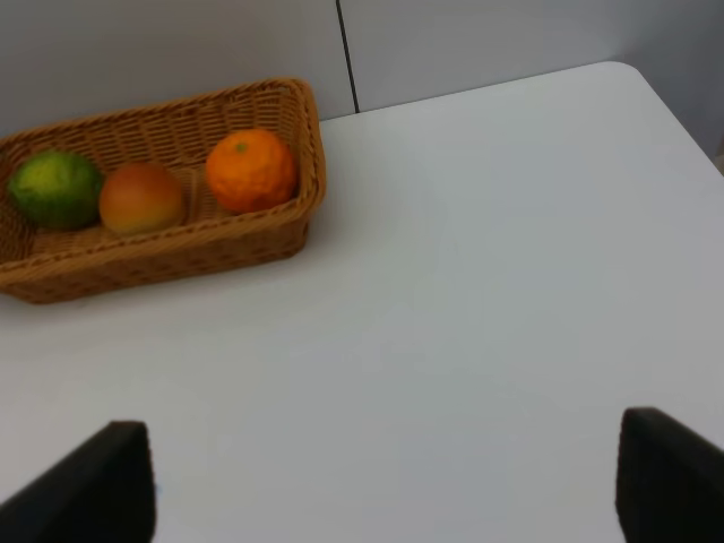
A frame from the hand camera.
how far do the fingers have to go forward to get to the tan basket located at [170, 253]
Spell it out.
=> thirty-six centimetres
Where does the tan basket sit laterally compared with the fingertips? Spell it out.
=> left fourteen centimetres
